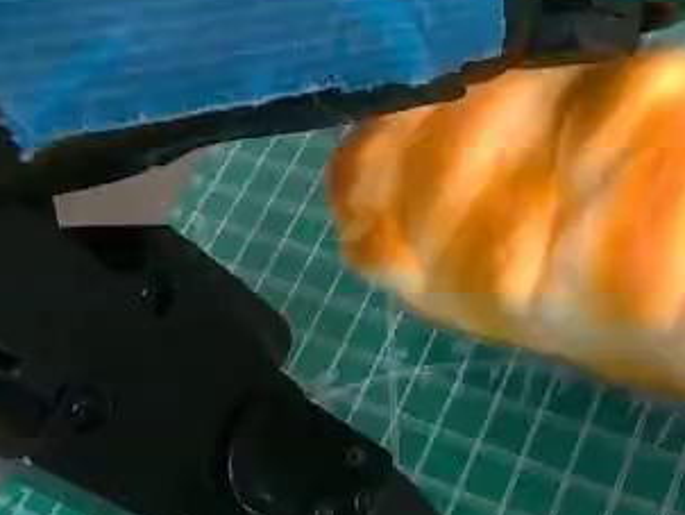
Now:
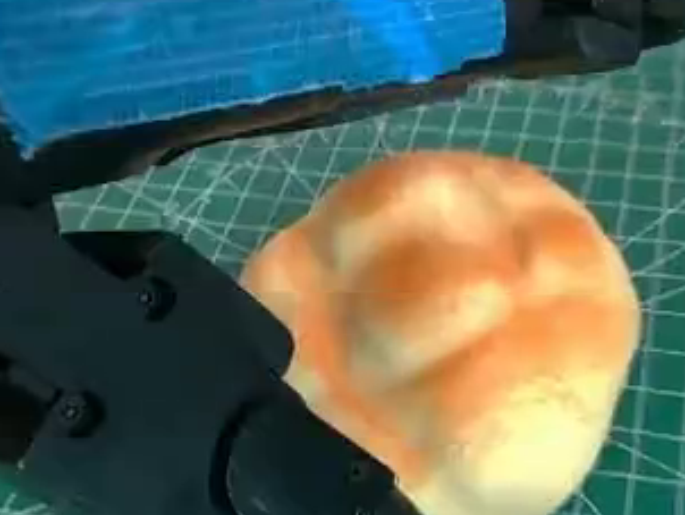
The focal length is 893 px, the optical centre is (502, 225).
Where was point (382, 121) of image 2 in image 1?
[400, 412]
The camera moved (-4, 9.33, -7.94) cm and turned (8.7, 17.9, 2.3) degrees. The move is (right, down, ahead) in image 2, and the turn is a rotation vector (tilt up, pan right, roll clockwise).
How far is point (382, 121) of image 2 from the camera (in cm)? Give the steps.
Match in image 1: (400, 412)
Lens distortion: small
Corrected for the turn = (400, 412) rotated by (-8.7, -17.9, -2.3) degrees = (95, 596)
Shift in y = 596 - 121 = 475 px
Pixels from centre = 596 - 225 = 371 px
Depth = (focal length × move down - pixels from centre × move ahead) / shift = (893 × 9.33 - 371 × (-7.94)) / 475 = (8331.69 - (-2945.74)) / 475 = 11277.43 / 475 = 23.7 cm
